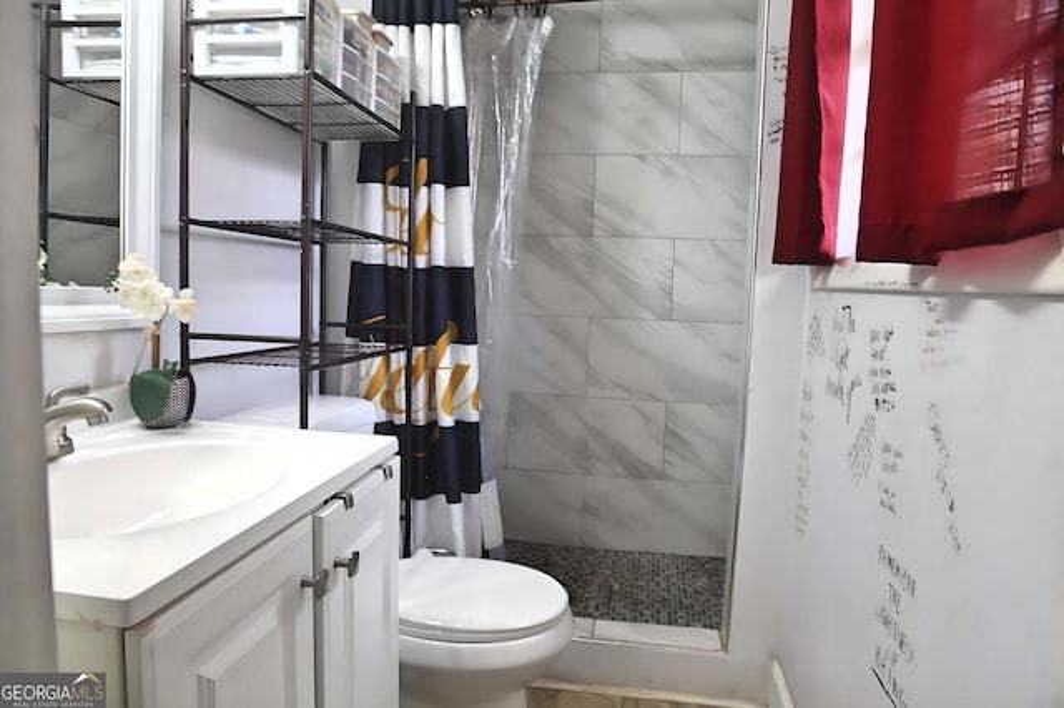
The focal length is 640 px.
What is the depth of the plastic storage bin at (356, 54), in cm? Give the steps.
Edge pixels: (354, 18), (352, 99)
Physical size ≈ 19.4 cm
Size in the image = √((354 - 352)² + (99 - 18)²) = 81 px
Distance = focal length × physical size / size in the image = 640 × 19.4 / 81 = 153.3 cm
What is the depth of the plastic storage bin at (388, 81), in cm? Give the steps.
Edge pixels: (386, 50), (386, 121)
Physical size ≈ 18.5 cm
Size in the image = 121 - 50 = 71 px
Distance = focal length × physical size / size in the image = 640 × 18.5 / 71 = 166.8 cm
